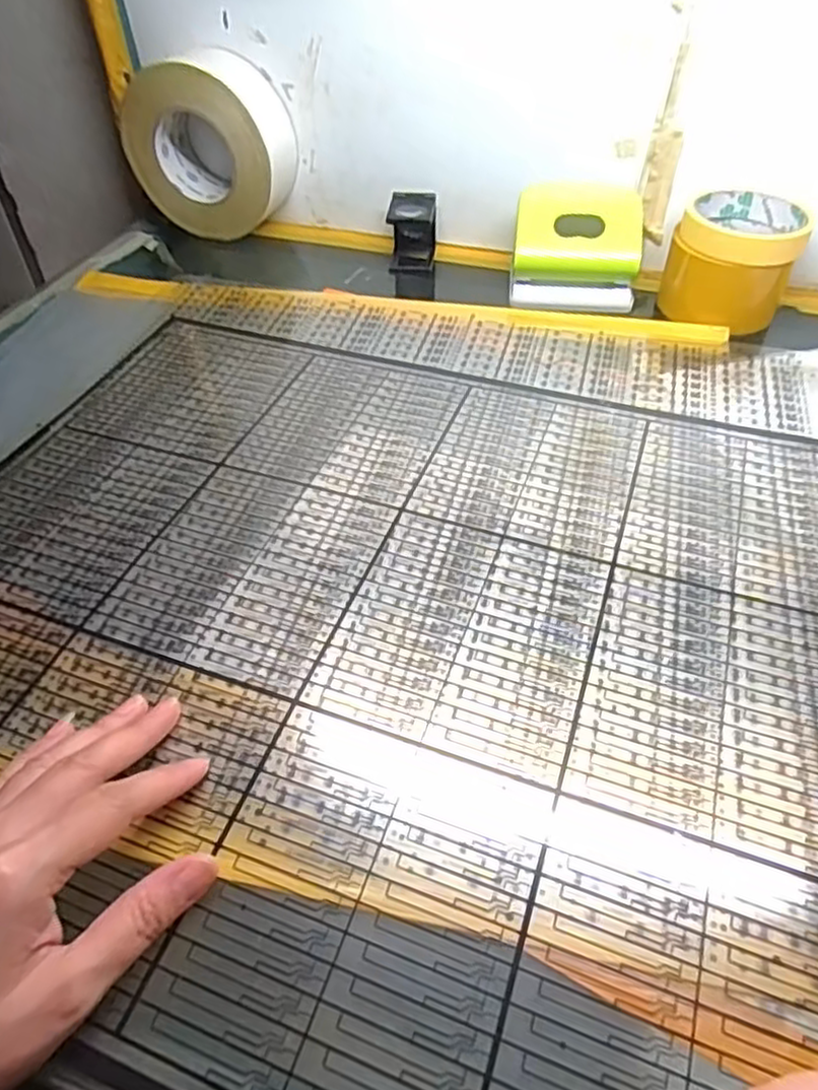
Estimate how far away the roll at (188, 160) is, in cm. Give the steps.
Edge pixels: (210, 47), (211, 241)
Physical span ≈ 17.7 cm
Span in pixels = √((211 − 210)² + (241 − 47)²) = 194 px
Focal length ≈ 710 px
Depth = focal length × physical span / span in pixels = 710 × 17.7 / 194 = 64.8 cm
